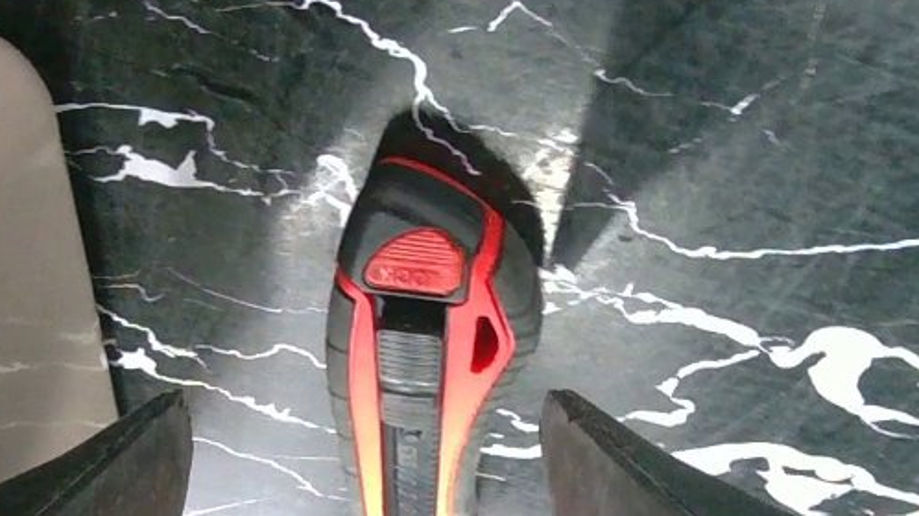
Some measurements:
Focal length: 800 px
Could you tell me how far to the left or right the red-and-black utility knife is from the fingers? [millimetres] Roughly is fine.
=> 12 mm right.
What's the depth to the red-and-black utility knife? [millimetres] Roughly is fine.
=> ~140 mm.
